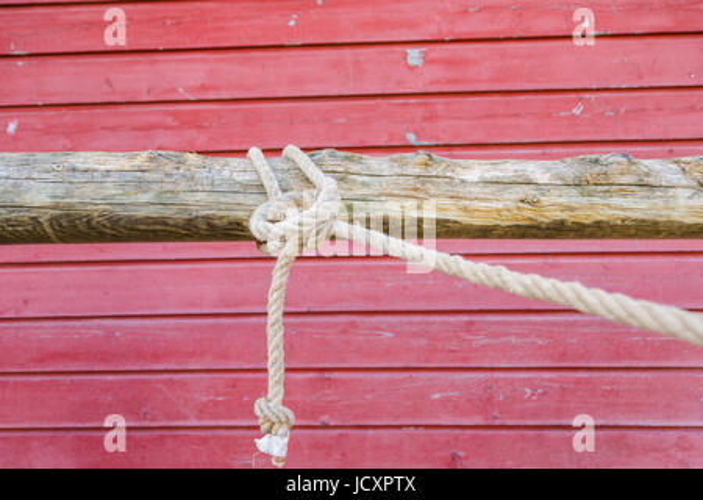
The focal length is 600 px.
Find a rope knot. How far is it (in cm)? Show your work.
Location: (296, 210)
Endpoints: (280, 250), (310, 160)
Apparent span = sqrt((310 - 280)^2 + (250 - 160)^2) = 95 px
Physical span ≈ 11.0 cm
Depth = focal length * physical span / apparent span = 600 * 11.0 / 95 = 69.5 cm
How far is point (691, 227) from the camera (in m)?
0.760
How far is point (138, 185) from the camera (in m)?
0.768
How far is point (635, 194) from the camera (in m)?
0.767
